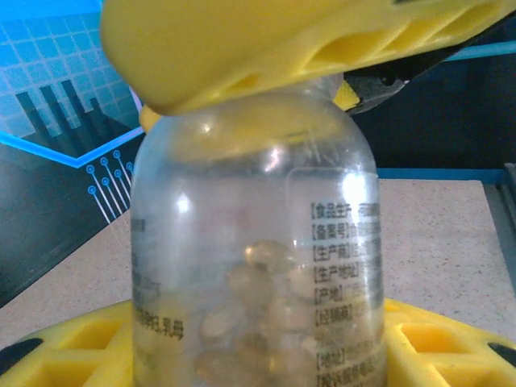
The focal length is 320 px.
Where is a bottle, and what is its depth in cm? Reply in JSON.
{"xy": [259, 288], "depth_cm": 5.3}
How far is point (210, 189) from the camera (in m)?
0.05
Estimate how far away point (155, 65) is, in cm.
4.1
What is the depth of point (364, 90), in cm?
10.3
